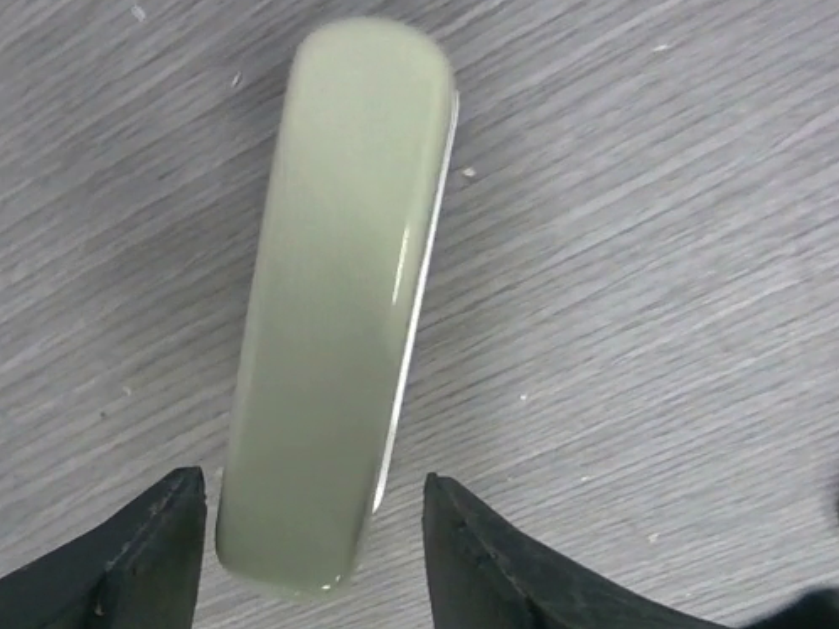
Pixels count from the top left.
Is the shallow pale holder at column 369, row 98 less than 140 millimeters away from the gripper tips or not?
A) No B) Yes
B) Yes
